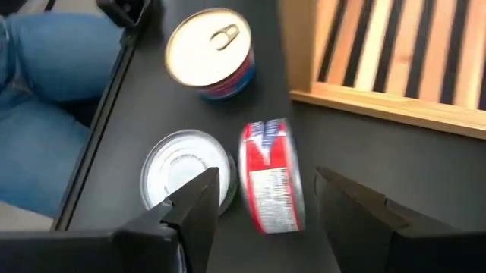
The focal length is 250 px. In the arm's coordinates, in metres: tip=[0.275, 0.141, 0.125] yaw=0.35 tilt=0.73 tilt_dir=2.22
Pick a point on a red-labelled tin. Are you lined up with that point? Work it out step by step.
Red-labelled tin: at (272, 182)
Spot straight below the gripper: (277, 190)
Error right in the picture: about -0.002 m
Error up in the picture: about 0.005 m
Picture right, in the arm's axes = (cos(yaw), sin(yaw)) = (cos(0.35), sin(0.35)) = (0.939, 0.343)
Picture up, in the arm's axes = (-sin(yaw), cos(yaw)) = (-0.343, 0.939)
Move = error right * picture right + error up * picture up = -0.002 * (0.939, 0.343) + 0.005 * (-0.343, 0.939) = (-0.004, 0.004) m
Target = tip + move = (0.275, 0.141) + (-0.004, 0.004) = (0.271, 0.145) m
Distance to move = sqrt((-0.004)^2 + 0.004^2) = 0.006 m
Lined up (within 0.02 m)? 0.006 < 0.02, so yes
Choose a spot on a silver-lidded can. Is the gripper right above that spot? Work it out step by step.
Silver-lidded can: at (186, 171)
Spot straight below the gripper: (277, 190)
Error right in the picture: about -0.087 m
Error up in the picture: about 0.025 m
Picture right, in the arm's axes = (cos(yaw), sin(yaw)) = (cos(0.35), sin(0.35)) = (0.939, 0.343)
Picture up, in the arm's axes = (-sin(yaw), cos(yaw)) = (-0.343, 0.939)
Move = error right * picture right + error up * picture up = -0.087 * (0.939, 0.343) + 0.025 * (-0.343, 0.939) = (-0.090, -0.006) m
Target = tip + move = (0.275, 0.141) + (-0.090, -0.006) = (0.185, 0.135) m
Distance to move = sqrt((-0.090)^2 + (-0.006)^2) = 0.090 m
Lined up (within 0.02 m)? 0.090 >= 0.02, so no
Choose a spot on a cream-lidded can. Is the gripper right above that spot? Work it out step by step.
Cream-lidded can: at (213, 48)
Spot straight below the gripper: (277, 190)
Error right in the picture: about -0.058 m
Error up in the picture: about 0.137 m
Picture right, in the arm's axes = (cos(yaw), sin(yaw)) = (cos(0.35), sin(0.35)) = (0.939, 0.343)
Picture up, in the arm's axes = (-sin(yaw), cos(yaw)) = (-0.343, 0.939)
Move = error right * picture right + error up * picture up = -0.058 * (0.939, 0.343) + 0.137 * (-0.343, 0.939) = (-0.101, 0.109) m
Target = tip + move = (0.275, 0.141) + (-0.101, 0.109) = (0.174, 0.250) m
Distance to move = sqrt((-0.101)^2 + 0.109^2) = 0.149 m
Lined up (within 0.02 m)? 0.149 >= 0.02, so no
